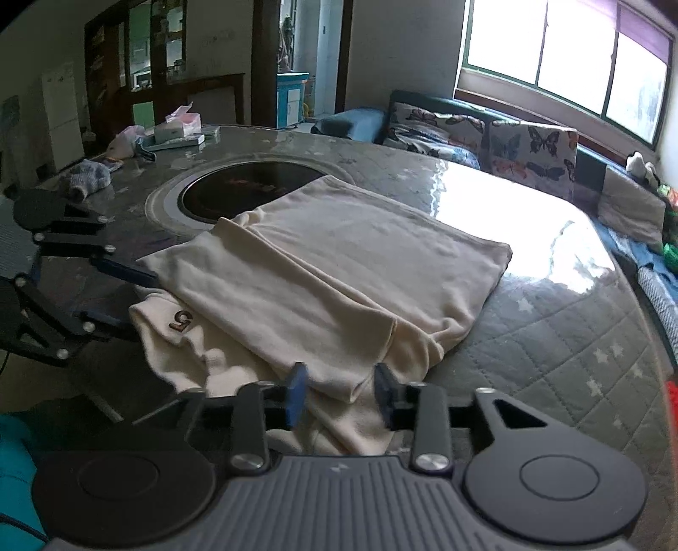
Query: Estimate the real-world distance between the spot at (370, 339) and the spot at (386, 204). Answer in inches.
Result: 9.7
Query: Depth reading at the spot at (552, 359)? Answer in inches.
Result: 9.1
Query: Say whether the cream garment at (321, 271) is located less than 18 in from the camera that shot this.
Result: yes
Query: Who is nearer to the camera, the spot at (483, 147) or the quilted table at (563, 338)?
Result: quilted table at (563, 338)
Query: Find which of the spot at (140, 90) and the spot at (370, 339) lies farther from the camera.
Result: spot at (140, 90)
